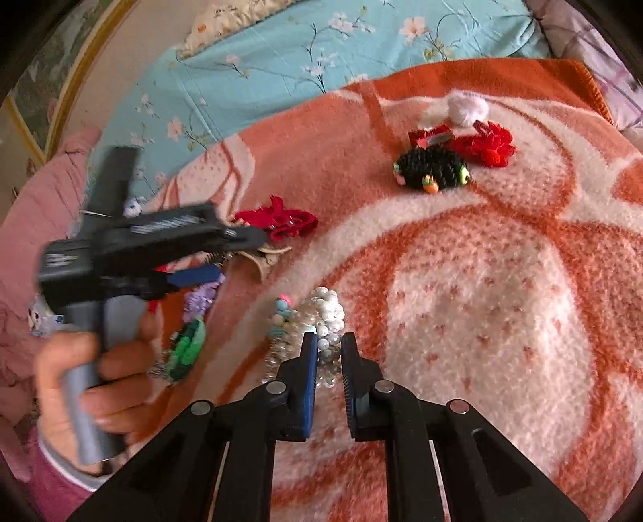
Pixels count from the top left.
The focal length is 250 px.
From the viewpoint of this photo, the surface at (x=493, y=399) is 88 mm away.
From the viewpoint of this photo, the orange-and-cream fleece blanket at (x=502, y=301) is 119 mm away.
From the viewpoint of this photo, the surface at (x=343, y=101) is 364 mm away.
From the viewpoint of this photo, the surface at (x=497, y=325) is 112 mm away.
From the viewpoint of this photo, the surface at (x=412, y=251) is 171 mm away.
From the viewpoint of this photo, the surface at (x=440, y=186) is 184 mm away.
